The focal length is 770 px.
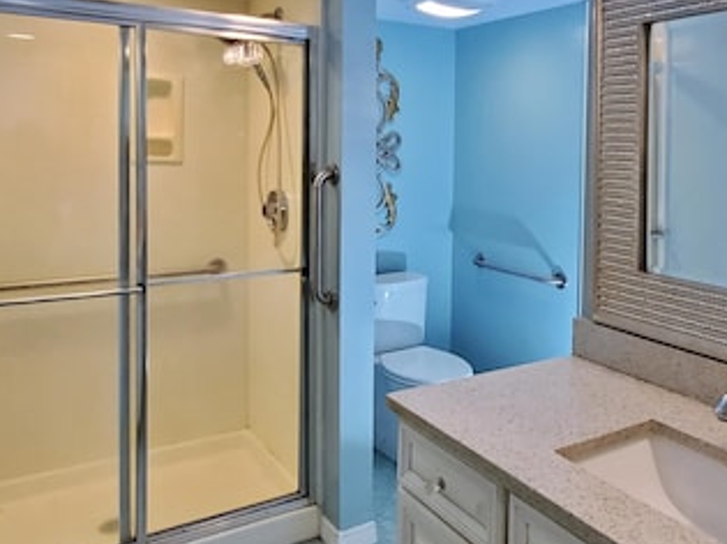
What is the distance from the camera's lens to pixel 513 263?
3552 millimetres

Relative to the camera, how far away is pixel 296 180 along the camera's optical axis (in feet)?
9.45

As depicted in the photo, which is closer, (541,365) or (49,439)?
(541,365)

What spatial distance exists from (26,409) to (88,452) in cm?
28

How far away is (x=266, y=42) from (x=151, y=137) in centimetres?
57

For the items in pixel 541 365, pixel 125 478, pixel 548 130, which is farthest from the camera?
pixel 548 130

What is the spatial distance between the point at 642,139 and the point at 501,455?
32.6 inches

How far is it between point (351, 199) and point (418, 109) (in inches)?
52.5

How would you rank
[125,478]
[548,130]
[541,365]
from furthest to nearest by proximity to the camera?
[548,130] > [125,478] > [541,365]

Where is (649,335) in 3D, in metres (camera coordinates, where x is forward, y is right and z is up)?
(1.68, 0.65, -0.14)

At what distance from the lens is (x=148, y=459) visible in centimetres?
302

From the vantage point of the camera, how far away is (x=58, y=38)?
290cm

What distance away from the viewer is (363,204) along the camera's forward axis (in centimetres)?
268

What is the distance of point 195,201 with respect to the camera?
3.24m

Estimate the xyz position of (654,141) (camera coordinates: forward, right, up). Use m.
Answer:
(1.68, 0.66, 0.30)

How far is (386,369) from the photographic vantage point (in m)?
3.34

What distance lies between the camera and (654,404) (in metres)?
1.53

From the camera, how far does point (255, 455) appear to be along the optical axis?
10.9 feet

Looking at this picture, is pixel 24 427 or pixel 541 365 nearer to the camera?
pixel 541 365

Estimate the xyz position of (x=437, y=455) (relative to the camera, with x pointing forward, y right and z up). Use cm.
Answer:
(153, 15, -36)

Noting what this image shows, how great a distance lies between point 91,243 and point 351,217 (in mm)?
1037

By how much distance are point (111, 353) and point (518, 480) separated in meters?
2.20
